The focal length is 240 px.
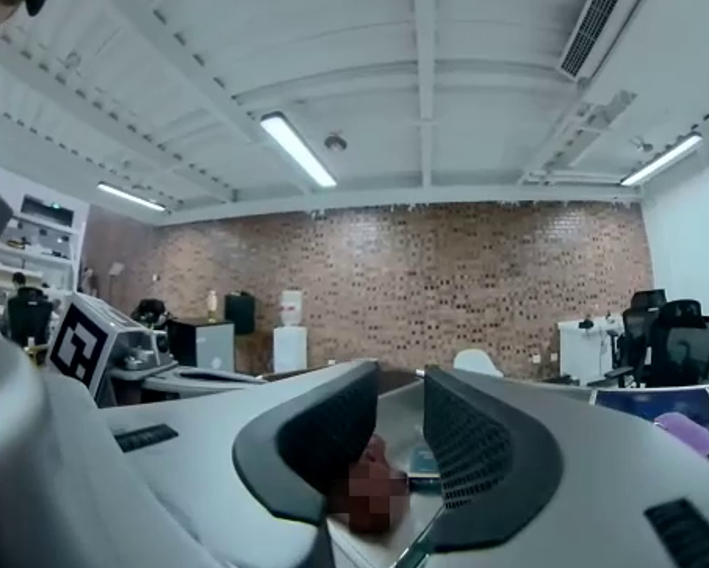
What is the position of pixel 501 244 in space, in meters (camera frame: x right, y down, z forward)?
(2.287, -0.565, 3.182)

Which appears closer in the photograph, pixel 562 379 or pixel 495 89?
pixel 495 89

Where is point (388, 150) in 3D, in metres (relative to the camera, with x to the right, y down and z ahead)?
(0.454, -1.901, 2.996)

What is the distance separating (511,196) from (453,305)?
203.0 cm

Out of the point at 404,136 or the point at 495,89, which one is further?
the point at 404,136

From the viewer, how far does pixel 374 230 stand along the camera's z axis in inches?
149.37

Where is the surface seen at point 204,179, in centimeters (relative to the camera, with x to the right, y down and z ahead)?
(-290.4, -186.2, 388.1)

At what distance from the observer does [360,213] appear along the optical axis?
3.898 meters

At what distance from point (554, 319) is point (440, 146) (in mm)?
3236

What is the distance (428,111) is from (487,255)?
7.645ft

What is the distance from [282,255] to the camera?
425.8 cm

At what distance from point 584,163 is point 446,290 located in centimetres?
308.1

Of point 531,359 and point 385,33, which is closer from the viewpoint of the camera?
point 385,33

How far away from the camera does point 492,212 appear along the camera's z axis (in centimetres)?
324.4

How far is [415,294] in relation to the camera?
3525 mm

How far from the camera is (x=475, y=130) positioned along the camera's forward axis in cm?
229.1

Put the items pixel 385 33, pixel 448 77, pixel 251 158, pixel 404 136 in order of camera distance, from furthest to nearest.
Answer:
pixel 251 158
pixel 404 136
pixel 448 77
pixel 385 33

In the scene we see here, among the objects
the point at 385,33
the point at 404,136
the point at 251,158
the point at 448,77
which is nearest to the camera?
the point at 385,33

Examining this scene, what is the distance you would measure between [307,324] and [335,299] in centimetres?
65.1

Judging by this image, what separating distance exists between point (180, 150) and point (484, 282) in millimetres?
5242

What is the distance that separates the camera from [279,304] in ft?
13.732

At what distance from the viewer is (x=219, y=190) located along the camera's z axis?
4.302 metres

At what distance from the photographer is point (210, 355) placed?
192.4cm
